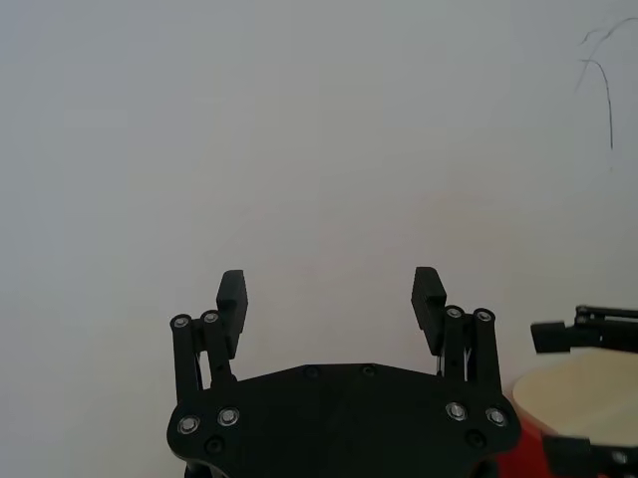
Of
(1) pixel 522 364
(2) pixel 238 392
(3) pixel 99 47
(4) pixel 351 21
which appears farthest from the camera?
(1) pixel 522 364

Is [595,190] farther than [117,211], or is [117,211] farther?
[595,190]

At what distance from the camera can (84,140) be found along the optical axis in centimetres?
32.3

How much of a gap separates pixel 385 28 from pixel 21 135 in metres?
0.335

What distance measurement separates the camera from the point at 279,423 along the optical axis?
0.349 ft

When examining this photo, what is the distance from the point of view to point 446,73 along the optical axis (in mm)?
401

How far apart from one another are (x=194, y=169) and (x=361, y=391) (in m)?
0.287

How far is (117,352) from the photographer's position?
1.122 ft

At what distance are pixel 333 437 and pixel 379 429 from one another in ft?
0.041

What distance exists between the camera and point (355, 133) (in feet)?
1.264

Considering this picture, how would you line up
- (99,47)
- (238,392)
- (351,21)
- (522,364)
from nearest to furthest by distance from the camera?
(238,392)
(99,47)
(351,21)
(522,364)

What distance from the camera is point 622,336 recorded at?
0.637ft

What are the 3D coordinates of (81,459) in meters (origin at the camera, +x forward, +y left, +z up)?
(0.329, 0.201, -0.186)

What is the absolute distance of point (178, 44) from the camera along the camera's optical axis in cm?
33.3

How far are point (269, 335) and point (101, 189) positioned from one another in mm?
199

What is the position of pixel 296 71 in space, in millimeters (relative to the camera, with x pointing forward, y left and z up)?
(362, 20, 157)

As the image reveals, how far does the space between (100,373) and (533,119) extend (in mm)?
507

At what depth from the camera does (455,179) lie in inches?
16.48

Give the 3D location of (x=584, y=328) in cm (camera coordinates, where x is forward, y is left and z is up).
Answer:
(20.2, -13.9, -4.6)

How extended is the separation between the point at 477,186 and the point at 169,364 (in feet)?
1.178

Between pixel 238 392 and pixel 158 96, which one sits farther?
pixel 158 96

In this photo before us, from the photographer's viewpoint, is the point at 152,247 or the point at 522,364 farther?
the point at 522,364

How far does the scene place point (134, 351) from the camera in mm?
346
